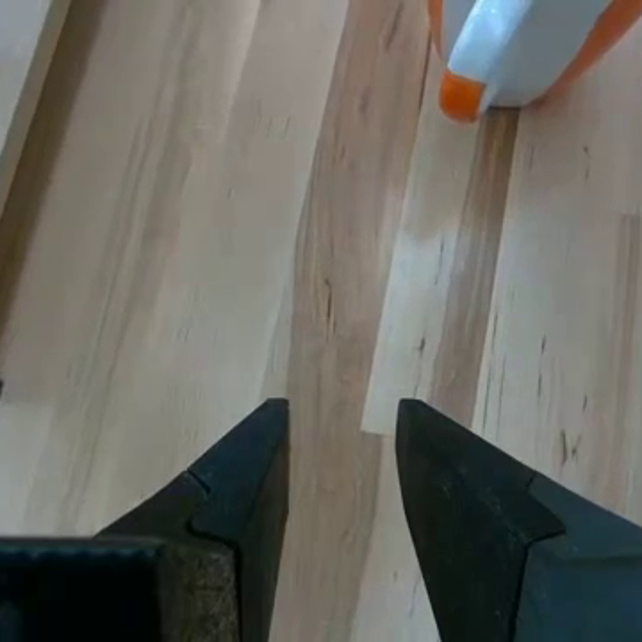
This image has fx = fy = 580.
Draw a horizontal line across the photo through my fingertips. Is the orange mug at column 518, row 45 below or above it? The orange mug at column 518, row 45 appears above the fingertips in the photo.
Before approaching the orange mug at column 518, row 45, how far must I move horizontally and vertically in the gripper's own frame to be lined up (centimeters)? Move 5.9 centimeters to the right and 7.7 centimeters up.
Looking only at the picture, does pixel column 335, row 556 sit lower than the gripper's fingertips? Yes.
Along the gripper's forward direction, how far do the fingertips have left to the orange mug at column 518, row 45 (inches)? 4.1 inches more.
